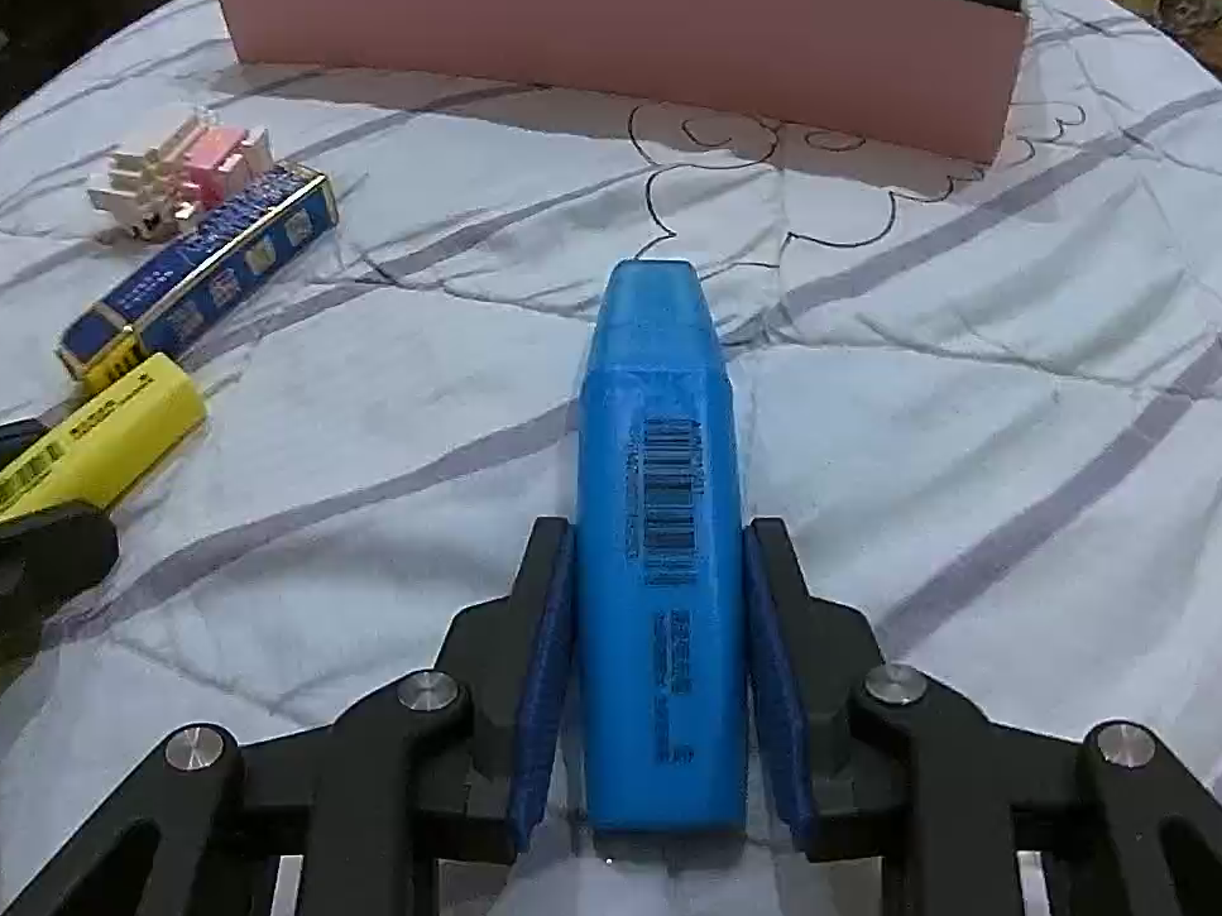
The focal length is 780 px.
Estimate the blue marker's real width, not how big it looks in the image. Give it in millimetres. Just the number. 23
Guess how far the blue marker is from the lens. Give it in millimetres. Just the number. 116
